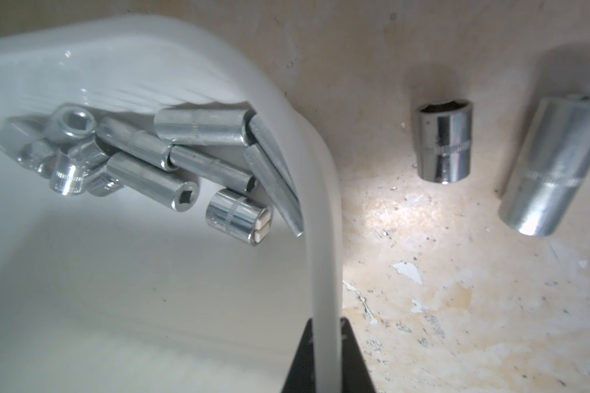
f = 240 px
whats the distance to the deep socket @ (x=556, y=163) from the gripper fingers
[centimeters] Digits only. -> 10.1
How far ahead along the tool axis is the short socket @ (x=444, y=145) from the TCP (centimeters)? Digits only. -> 2.4
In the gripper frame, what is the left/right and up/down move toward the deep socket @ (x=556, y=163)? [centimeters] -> right 8.0, up 6.0
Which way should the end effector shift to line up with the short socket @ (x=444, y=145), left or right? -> right
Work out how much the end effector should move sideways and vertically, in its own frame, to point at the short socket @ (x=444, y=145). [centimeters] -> right 4.5, up 6.4
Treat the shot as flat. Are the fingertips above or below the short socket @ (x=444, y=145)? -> below
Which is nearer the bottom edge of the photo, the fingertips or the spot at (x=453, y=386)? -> the spot at (x=453, y=386)
